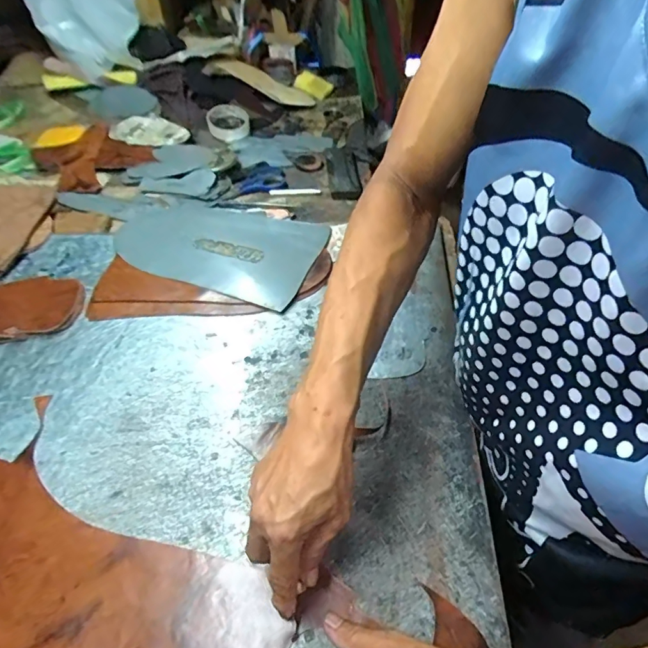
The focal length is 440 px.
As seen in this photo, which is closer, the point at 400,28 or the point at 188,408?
the point at 188,408

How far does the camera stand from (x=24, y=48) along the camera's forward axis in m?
1.156

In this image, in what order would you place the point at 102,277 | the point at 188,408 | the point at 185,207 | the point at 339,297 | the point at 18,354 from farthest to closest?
the point at 185,207 > the point at 102,277 > the point at 18,354 > the point at 188,408 > the point at 339,297

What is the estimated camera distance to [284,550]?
0.316m

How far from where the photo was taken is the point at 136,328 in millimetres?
583

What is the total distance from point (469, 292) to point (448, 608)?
0.260 metres

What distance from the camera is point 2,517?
437 millimetres

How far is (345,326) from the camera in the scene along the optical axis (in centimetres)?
36.0

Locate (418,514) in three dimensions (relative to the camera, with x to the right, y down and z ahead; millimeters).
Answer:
(89, 178, 399)

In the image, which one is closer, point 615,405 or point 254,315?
point 615,405

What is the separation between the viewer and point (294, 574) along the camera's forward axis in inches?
12.94

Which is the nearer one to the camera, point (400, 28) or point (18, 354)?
point (18, 354)

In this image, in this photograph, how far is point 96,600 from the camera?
38.2 cm

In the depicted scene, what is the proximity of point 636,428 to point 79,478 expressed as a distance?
476 millimetres

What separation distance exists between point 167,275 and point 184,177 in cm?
26.5

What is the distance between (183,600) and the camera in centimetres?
37.5

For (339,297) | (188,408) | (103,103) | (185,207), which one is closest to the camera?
(339,297)

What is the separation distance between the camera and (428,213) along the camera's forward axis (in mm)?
397

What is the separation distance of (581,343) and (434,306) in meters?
0.311

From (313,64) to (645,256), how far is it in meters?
1.184

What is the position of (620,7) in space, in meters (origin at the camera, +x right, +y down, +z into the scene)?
(0.120, -0.128, 0.172)

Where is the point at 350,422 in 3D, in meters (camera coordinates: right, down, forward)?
(0.021, 0.076, 0.336)

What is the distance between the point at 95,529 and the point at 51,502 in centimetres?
5.7
